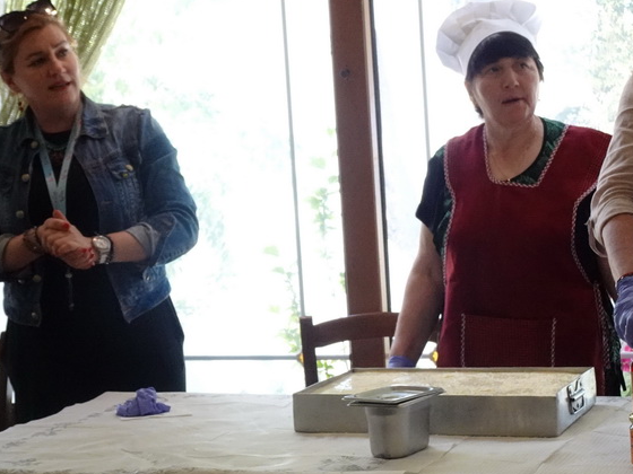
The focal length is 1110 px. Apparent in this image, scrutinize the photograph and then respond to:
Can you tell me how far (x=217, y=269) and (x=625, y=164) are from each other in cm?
169

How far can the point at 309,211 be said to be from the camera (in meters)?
3.17

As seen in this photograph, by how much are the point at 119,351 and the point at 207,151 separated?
3.18 feet

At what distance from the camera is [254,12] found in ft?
10.4

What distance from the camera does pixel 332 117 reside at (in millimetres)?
3121

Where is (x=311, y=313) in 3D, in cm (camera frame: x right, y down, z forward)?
(-1, 22, 319)

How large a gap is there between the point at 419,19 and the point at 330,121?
38 centimetres

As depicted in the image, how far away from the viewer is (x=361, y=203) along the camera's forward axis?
3045mm

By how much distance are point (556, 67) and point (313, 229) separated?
0.82m

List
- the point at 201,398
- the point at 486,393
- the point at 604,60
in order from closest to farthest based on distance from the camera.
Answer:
the point at 486,393, the point at 201,398, the point at 604,60

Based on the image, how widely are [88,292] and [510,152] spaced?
0.94 meters

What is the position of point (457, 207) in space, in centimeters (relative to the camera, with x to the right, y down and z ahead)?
(28, -6, 222)

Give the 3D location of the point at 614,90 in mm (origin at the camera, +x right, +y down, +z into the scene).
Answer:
(770, -379, 2834)

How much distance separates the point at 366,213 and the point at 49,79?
0.98m

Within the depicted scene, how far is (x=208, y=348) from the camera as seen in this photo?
3327 millimetres

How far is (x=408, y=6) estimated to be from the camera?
301 centimetres

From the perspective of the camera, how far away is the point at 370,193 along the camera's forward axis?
3.04 metres

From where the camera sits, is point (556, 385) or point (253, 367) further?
point (253, 367)

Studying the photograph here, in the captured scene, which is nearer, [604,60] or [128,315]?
[128,315]

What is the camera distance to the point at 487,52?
7.19 feet

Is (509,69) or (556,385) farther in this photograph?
(509,69)

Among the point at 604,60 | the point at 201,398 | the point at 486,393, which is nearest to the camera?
the point at 486,393

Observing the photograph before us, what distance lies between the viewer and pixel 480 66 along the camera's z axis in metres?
2.21
